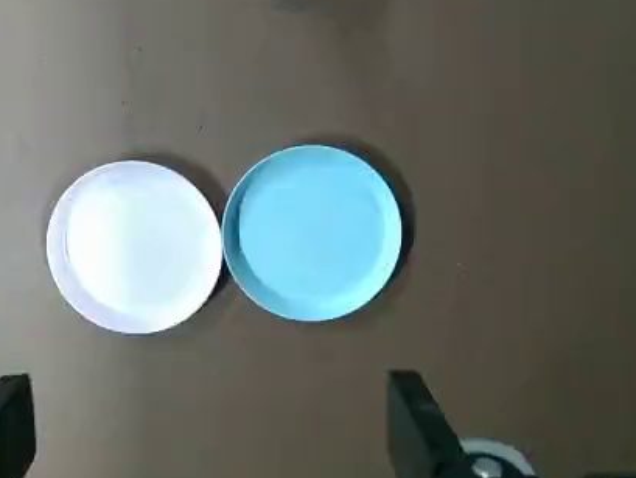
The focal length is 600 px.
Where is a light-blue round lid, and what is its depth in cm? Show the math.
Pixel: (313, 218)
Edges: (223, 232), (400, 232)
Apparent size = 400 - 223 = 177 px
Actual size ≈ 18.3 cm
Depth = focal length × actual size / apparent size = 600 × 18.3 / 177 = 62.0 cm
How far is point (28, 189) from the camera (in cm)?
64.1
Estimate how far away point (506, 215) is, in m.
0.623
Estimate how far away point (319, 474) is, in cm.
66.5
